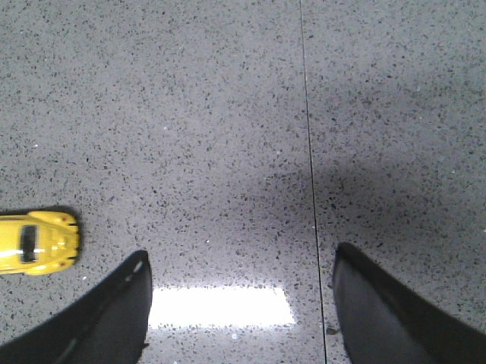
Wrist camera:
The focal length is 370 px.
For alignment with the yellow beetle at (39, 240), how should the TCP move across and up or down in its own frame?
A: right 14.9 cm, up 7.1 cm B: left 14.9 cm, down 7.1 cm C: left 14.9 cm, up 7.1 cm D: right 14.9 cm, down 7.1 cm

B

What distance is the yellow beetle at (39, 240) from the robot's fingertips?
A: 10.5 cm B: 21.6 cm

B

